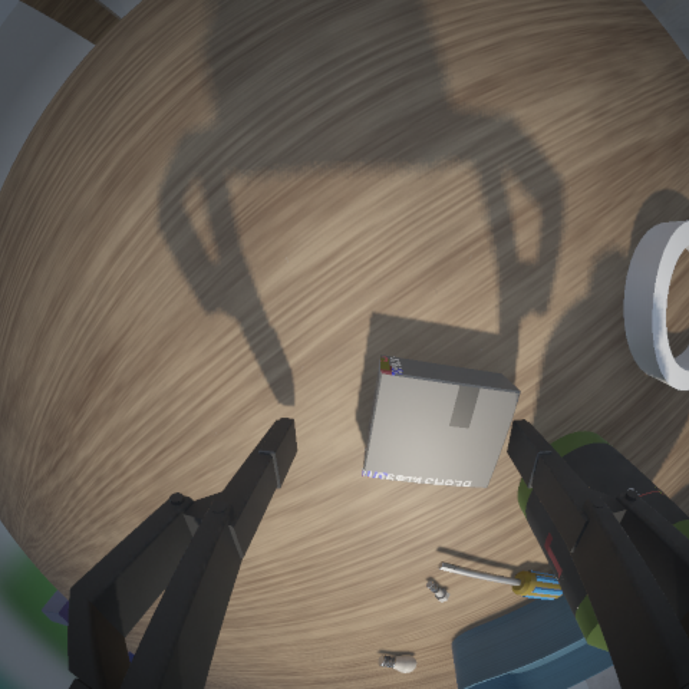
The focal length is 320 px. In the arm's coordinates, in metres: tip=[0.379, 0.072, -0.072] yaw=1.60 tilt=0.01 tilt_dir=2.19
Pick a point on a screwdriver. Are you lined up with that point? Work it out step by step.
Screwdriver: at (521, 583)
Where the gripper would land: (402, 419)
Offset right in the picture ~ 0.095 m
Offset up in the picture ~ -0.138 m
Picture right, in the arm's axes = (cos(yaw), sin(yaw)) = (cos(1.60), sin(1.60)) = (-0.029, 1.000)
Picture up, in the arm's axes = (-sin(yaw), cos(yaw)) = (-1.000, -0.029)
Move = offset right * picture right + offset up * picture up = 0.095 * (-0.029, 1.000) + (-0.138) * (-1.000, -0.029) = (0.135, 0.099) m
Goal = tip + move = (0.379, 0.072) + (0.135, 0.099) = (0.514, 0.171) m
Distance to move = sqrt(0.135**2 + 0.099**2) = 0.167 m
Lined up (within 0.02 m)? 0.167 >= 0.02, so no
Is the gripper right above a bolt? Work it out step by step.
Bolt: at (438, 590)
Where the gripper would land: (402, 419)
Offset right in the picture ~ 0.034 m
Offset up in the picture ~ -0.144 m
Picture right, in the arm's axes = (cos(yaw), sin(yaw)) = (cos(1.60), sin(1.60)) = (-0.029, 1.000)
Picture up, in the arm's axes = (-sin(yaw), cos(yaw)) = (-1.000, -0.029)
Move = offset right * picture right + offset up * picture up = 0.034 * (-0.029, 1.000) + (-0.144) * (-1.000, -0.029) = (0.143, 0.038) m
Goal = tip + move = (0.379, 0.072) + (0.143, 0.038) = (0.522, 0.110) m
Distance to move = sqrt(0.143**2 + 0.038**2) = 0.148 m
Lined up (within 0.02 m)? 0.148 >= 0.02, so no
